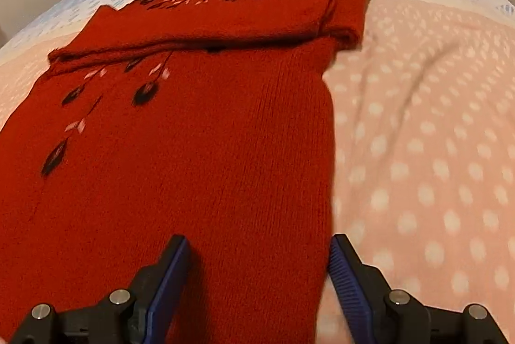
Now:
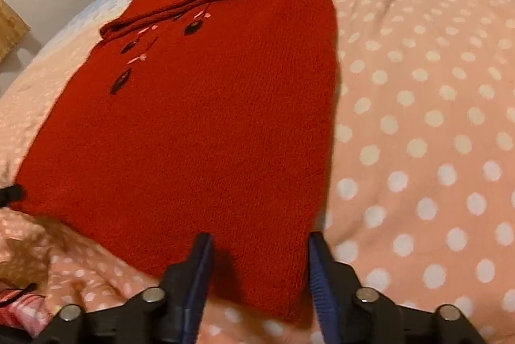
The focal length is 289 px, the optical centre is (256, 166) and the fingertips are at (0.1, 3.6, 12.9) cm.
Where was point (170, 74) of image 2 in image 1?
[113, 164]
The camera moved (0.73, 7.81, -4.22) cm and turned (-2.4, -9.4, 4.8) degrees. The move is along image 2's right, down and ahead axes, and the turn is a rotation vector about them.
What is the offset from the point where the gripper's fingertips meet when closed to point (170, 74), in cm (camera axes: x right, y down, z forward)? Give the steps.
Match in image 1: (113, 164)
Lens distortion: too large to triangulate
Estimated depth ~ 21.6 cm
Right of the camera ~ -7.0 cm
Down from the camera ~ -7.4 cm
From the fingertips = (right, down, depth) - fingertips = (-7.0, -7.4, 21.6) - (0.1, 3.6, 12.9) = (-7.1, -11.0, 8.7) cm
Would the fingertips close on that exact spot? no
